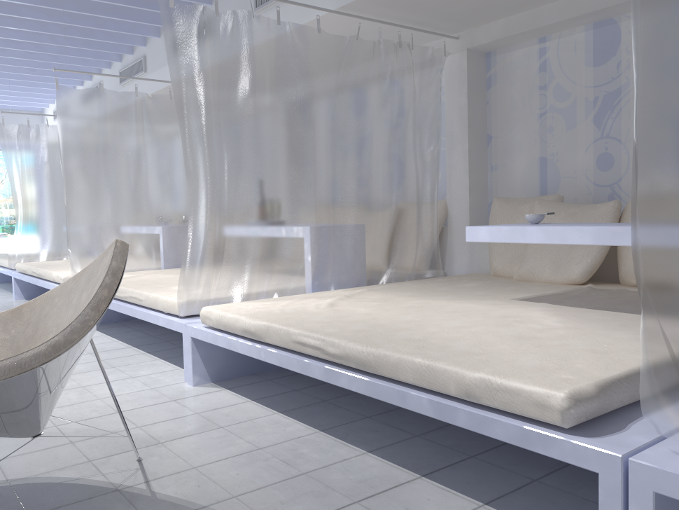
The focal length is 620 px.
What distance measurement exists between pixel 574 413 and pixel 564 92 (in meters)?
2.86

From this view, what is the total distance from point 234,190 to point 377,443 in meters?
1.56

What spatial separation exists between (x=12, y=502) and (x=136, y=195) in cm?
357

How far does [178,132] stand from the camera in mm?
5301

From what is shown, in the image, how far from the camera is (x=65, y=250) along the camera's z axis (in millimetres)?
6885

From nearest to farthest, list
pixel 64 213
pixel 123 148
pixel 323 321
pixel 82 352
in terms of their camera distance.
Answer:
pixel 82 352
pixel 323 321
pixel 123 148
pixel 64 213

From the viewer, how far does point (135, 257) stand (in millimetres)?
5134

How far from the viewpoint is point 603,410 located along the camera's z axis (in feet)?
4.93

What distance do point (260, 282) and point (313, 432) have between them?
111cm

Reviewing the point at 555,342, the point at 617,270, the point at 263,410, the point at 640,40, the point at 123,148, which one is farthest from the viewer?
the point at 123,148

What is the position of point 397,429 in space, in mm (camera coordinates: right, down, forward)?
(218, 660, 2352)

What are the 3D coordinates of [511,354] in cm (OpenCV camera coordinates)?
(50, 29, 180)

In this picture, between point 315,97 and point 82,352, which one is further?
point 315,97

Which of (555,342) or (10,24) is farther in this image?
(10,24)

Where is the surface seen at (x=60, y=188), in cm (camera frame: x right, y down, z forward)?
(-307, -73, 680)

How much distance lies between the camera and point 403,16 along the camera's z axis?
3764 millimetres

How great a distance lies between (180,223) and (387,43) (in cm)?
250

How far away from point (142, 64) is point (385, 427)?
4810mm

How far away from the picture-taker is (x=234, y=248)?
10.5ft

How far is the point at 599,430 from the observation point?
1.46 meters

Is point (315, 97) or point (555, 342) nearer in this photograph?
point (555, 342)

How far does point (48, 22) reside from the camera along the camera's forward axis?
5.35 meters

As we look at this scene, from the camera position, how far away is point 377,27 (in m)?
3.98
